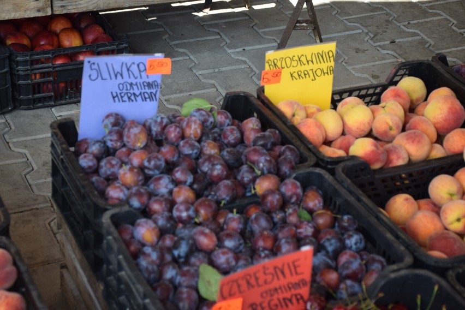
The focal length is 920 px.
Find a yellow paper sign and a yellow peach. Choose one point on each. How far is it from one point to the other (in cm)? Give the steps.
Yellow paper sign: at (303, 74), depth ≈ 167.7 cm
Yellow peach: at (369, 152), depth ≈ 154.4 cm
Gap in the image plane ≈ 17.4 cm
Depth gap = 167.7 - 154.4 = 13.3 cm
Total distance = √(gap in the image plane² + depth gap²) = √(17.4² + 13.3²) = 21.9 cm
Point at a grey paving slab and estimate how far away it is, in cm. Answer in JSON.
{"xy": [209, 55], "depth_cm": 254.8}
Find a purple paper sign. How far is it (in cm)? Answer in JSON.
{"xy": [116, 91], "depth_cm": 151.4}
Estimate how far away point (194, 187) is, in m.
1.419
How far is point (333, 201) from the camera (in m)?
1.425
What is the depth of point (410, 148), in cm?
158.0
